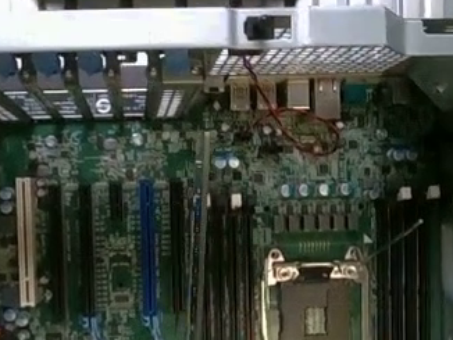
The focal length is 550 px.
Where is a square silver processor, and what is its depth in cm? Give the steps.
Position in the image: (310, 339)
Edge pixels: (261, 321), (370, 321)
Size in pixels = 370 - 261 = 109 px
True size ≈ 7.8 cm
Depth = focal length × true size / size in pixels = 550 × 7.8 / 109 = 39.4 cm
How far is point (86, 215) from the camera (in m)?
0.367
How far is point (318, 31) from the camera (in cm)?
22.6
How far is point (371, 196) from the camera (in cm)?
37.5
